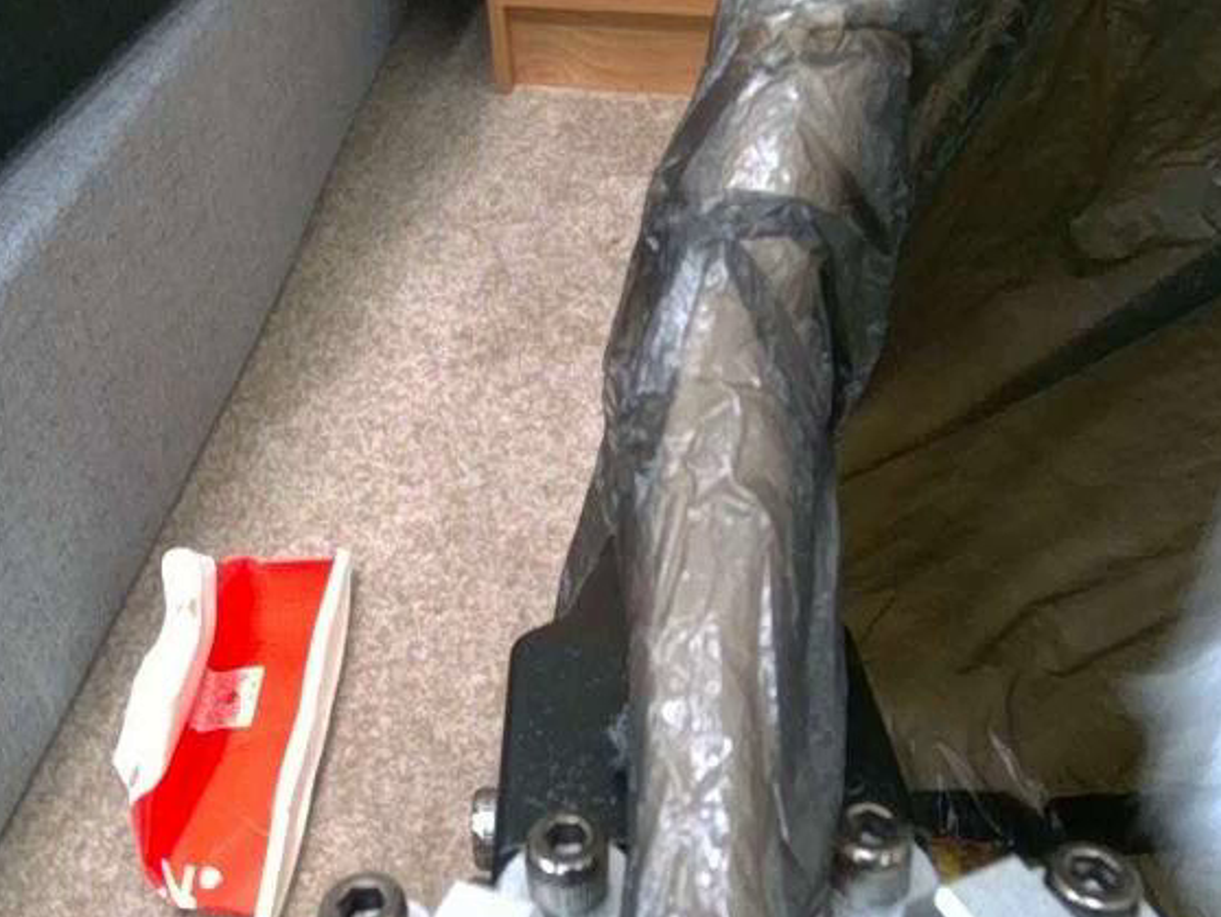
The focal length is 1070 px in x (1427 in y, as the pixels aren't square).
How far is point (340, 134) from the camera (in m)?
0.799
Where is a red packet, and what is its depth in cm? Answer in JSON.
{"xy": [235, 681], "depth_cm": 55.2}
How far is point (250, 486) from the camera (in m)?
0.644
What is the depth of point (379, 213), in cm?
77.8
